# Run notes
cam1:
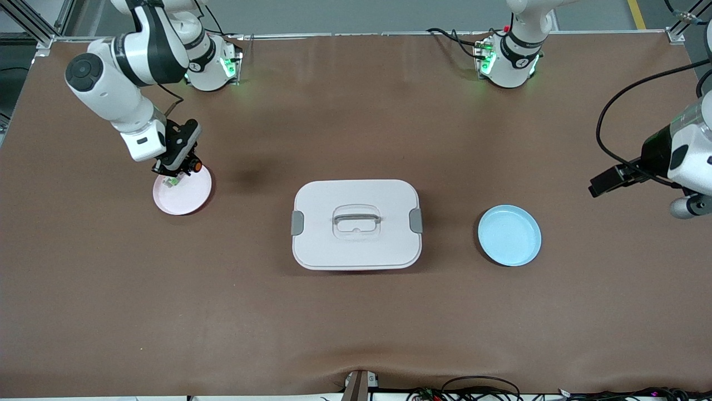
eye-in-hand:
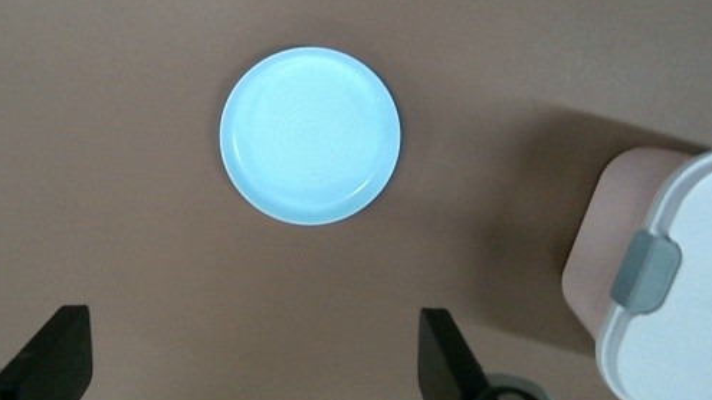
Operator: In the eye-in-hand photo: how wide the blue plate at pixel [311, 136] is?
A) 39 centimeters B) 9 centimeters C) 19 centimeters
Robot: C
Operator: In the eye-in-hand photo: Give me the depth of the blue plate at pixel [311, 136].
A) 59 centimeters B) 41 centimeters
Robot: A
